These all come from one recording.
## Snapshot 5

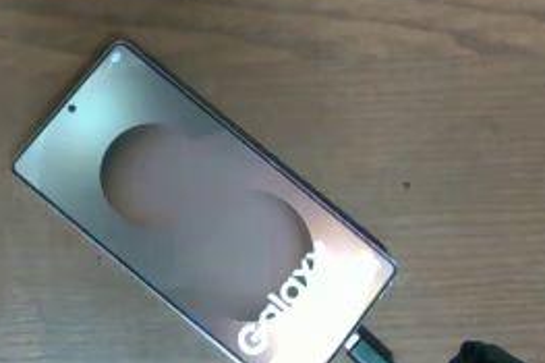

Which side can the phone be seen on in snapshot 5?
Left.
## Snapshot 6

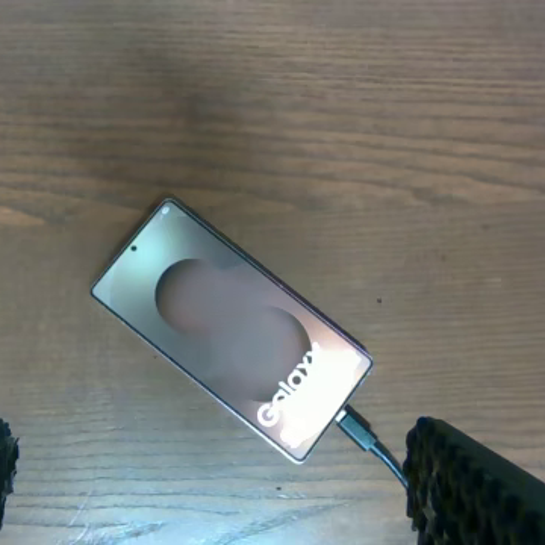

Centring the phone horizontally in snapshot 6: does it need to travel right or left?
Right.
